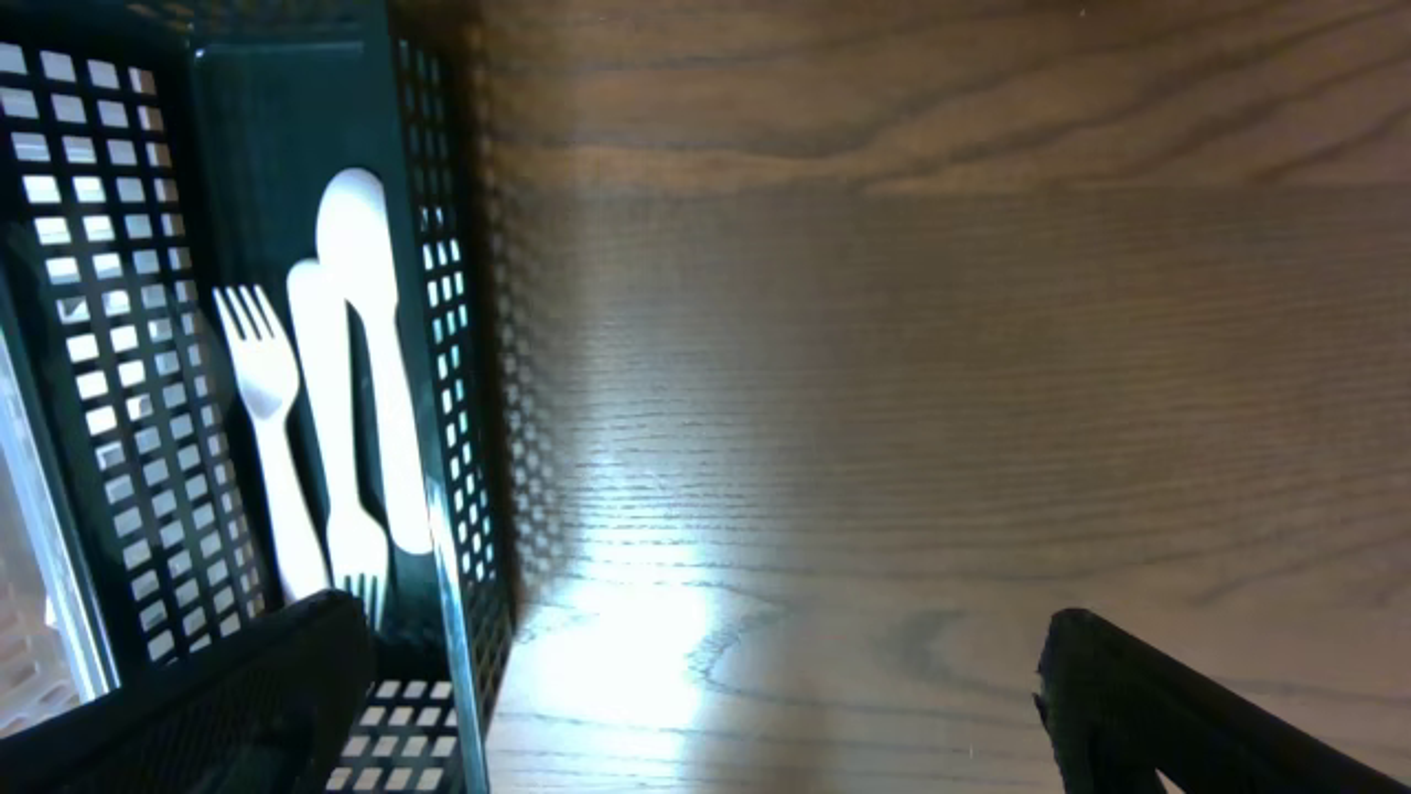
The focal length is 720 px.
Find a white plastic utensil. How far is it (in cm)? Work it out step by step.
Position in the image: (356, 241)
Edge pixels: (344, 172), (395, 544)
Size in the image = √((395 − 344)² + (544 − 172)²) = 375 px
True size ≈ 15.2 cm
Depth = focal length × true size / size in the image = 720 × 15.2 / 375 = 29.2 cm
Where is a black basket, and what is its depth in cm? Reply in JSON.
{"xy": [192, 109], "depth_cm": 26.6}
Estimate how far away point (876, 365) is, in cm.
29.0
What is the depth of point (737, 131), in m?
0.268
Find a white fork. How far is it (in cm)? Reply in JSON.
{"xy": [261, 353], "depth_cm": 28.6}
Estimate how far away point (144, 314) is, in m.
0.251
